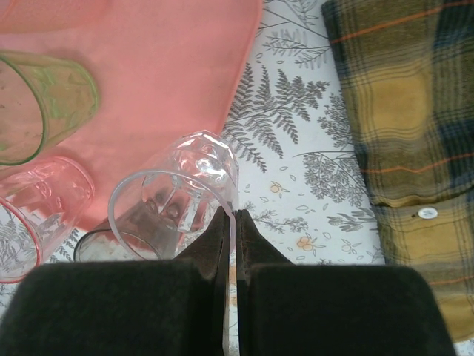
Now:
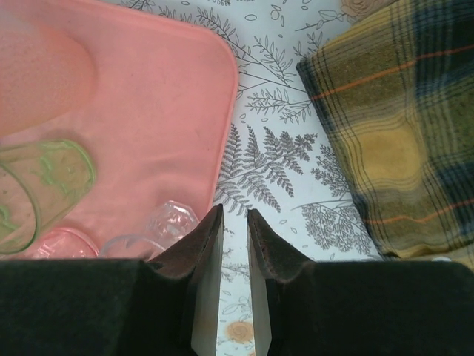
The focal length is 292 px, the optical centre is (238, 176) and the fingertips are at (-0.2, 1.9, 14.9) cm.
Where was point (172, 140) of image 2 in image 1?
[184, 73]
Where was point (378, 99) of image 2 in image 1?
[399, 45]
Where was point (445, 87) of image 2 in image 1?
[462, 41]
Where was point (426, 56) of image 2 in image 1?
[451, 5]
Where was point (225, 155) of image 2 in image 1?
[236, 94]
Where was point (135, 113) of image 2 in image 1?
[148, 40]
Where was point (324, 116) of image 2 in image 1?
[341, 60]
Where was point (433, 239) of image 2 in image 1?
[424, 191]
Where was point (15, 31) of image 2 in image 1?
out of view
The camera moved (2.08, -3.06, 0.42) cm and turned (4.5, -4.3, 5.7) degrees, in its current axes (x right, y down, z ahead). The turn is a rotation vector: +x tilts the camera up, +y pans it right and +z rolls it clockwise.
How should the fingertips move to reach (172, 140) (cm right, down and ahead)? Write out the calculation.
Match in image 1: (184, 73)
Lens distortion: small
Corrected for the turn = (184, 73) rotated by (-4.5, 4.3, -5.7) degrees = (199, 104)
Parallax in y = 104 - 140 = -36 px
Pixels from centre = 104 - 176 = -72 px
Depth = (focal length * move down - pixels from centre * move ahead) / parallax = (292 * (-3.06) - (-72) * 0.42) / (-36) = (-893.52 - (-30.24)) / (-36) = -863.28 / (-36) = 24.0 cm
Right of the camera = (x - centre x) * depth / focal length = (172 - 238) * 24.0 / 292 = -5.4 cm
Down from the camera = (y - centre y) * depth / focal length = (140 - 176) * 24.0 / 292 = -3.0 cm
Offset = (right, down, depth) - fingertips = (-5.4, -3.0, 24.0) - (-0.2, 1.9, 14.9) = (-5.2, -4.9, 9.1) cm
Would the fingertips close on that exact spot? no
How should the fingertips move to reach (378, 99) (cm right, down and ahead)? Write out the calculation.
Match in image 1: (399, 45)
Lens distortion: small
Corrected for the turn = (399, 45) rotated by (-4.5, 4.3, -5.7) degrees = (410, 50)
Parallax in y = 50 - 99 = -49 px
Pixels from centre = 50 - 176 = -126 px
Depth = (focal length * move down - pixels from centre * move ahead) / parallax = (292 * (-3.06) - (-126) * 0.42) / (-49) = (-893.52 - (-52.92)) / (-49) = -840.6 / (-49) = 17.2 cm
Right of the camera = (x - centre x) * depth / focal length = (378 - 238) * 17.2 / 292 = 8.2 cm
Down from the camera = (y - centre y) * depth / focal length = (99 - 176) * 17.2 / 292 = -4.5 cm
Offset = (right, down, depth) - fingertips = (8.2, -4.5, 17.2) - (-0.2, 1.9, 14.9) = (8.4, -6.4, 2.3) cm
Would the fingertips close on that exact spot? no
